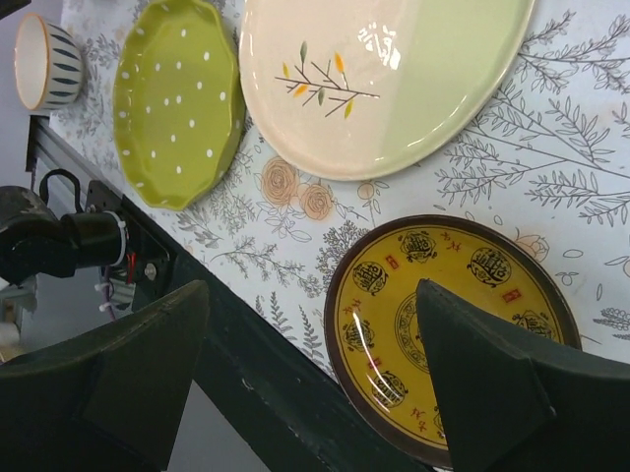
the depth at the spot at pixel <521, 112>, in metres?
0.204
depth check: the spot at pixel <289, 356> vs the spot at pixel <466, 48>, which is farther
spot at pixel <289, 356>
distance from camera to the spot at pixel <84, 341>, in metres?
0.087
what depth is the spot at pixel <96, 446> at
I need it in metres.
0.076
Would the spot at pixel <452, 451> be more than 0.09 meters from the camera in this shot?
yep
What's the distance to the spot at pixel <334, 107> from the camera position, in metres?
0.265
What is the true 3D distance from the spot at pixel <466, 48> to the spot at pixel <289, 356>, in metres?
0.252
